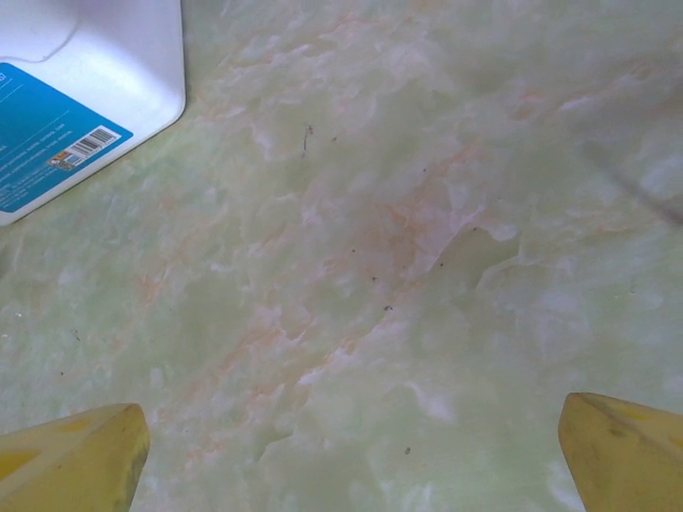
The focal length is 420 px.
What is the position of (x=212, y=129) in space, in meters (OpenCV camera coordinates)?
(-0.108, -0.104, 0.339)

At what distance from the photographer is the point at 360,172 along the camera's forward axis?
26.2cm

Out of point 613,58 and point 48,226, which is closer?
point 613,58

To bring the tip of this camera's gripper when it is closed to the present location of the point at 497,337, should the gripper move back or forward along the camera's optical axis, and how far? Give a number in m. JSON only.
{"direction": "forward", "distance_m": 0.106}

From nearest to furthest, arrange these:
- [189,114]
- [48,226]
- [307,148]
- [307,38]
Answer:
[307,148] < [307,38] < [189,114] < [48,226]

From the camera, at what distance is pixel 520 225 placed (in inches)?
8.24

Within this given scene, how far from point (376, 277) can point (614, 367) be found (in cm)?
12.0

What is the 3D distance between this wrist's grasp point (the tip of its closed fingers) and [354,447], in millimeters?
137

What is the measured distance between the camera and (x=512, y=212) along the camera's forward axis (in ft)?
0.698

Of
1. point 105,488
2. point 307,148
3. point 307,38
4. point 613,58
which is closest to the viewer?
point 105,488

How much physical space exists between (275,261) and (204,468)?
0.134 meters

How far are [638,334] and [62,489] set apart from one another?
202mm

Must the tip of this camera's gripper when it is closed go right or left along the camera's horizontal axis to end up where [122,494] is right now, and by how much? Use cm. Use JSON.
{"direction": "left", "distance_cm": 4.8}

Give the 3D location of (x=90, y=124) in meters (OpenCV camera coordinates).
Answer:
(-0.206, -0.107, 0.333)

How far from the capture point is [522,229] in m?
0.208

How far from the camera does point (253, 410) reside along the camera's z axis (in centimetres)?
24.8

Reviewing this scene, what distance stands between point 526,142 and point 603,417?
17.5 centimetres

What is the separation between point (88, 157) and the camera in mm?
365

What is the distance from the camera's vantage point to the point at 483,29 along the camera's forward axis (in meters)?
0.250

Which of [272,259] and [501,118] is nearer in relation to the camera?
[501,118]

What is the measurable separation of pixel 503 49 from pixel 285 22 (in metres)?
0.183

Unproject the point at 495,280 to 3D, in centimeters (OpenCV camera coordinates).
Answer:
(7.6, 1.2, 20.7)

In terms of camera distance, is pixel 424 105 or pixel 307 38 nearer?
pixel 424 105

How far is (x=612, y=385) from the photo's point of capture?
174mm

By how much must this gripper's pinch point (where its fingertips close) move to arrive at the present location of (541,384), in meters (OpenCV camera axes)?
(0.087, 0.021, 0.093)

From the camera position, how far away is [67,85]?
296 millimetres

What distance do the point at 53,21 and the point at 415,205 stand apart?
0.825 ft
